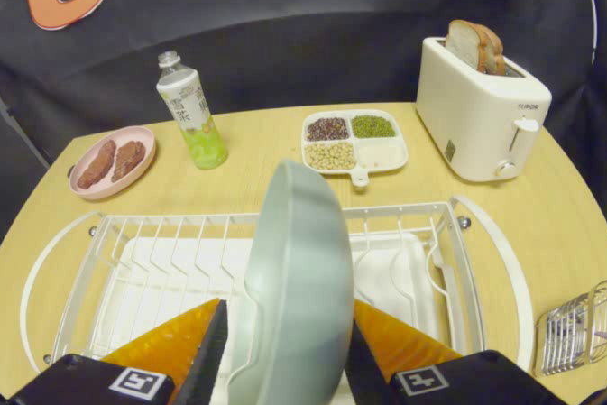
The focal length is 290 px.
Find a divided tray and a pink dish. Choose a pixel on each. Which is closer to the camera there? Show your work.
Divided tray: at (355, 142), depth ≈ 46.9 cm
Pink dish: at (113, 162), depth ≈ 52.6 cm
Depths: 46.9 < 52.6
Closer to the camera: divided tray
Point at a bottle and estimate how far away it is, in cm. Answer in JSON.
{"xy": [190, 110], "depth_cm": 39.3}
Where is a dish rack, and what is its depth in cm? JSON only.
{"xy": [128, 265], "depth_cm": 33.9}
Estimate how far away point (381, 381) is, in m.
0.070
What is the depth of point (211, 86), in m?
0.622
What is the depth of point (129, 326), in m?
0.274
